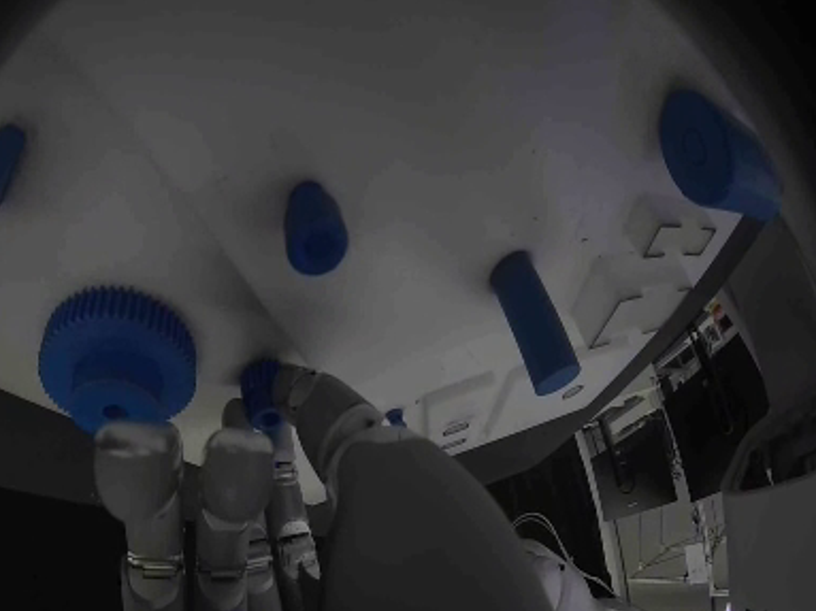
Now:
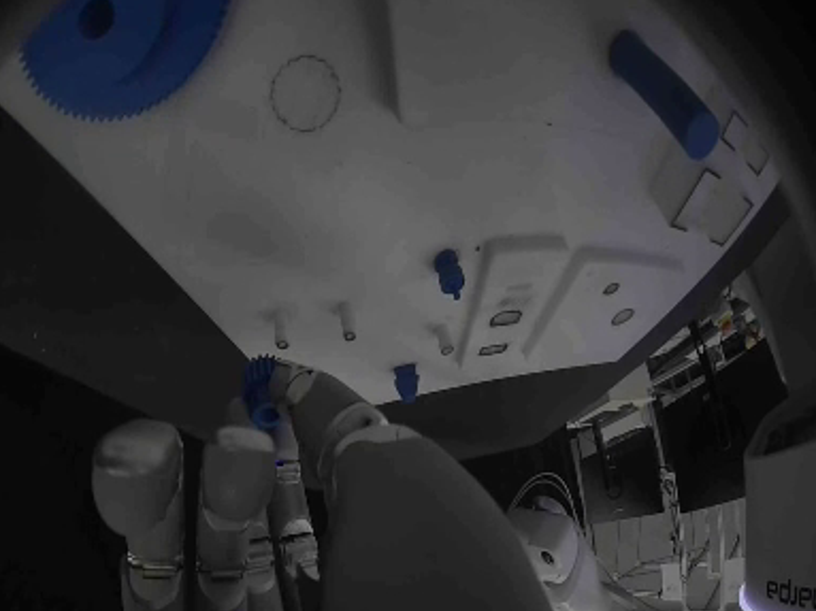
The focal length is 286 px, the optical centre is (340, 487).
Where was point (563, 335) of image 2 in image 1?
[518, 416]
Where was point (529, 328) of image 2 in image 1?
[483, 422]
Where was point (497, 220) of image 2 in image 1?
[426, 383]
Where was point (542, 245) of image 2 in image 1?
[471, 385]
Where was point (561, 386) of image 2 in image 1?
[537, 434]
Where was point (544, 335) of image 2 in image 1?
[497, 424]
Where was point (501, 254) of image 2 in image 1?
[434, 404]
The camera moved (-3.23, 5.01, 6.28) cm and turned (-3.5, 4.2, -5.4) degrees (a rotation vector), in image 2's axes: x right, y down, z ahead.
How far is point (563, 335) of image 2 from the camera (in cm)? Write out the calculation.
Same point in image 1: (518, 416)
Lens distortion: too large to triangulate
Depth ≈ 18.7 cm
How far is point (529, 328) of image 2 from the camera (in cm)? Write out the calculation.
Same point in image 1: (483, 422)
Lens distortion: too large to triangulate
Depth ≈ 18.7 cm
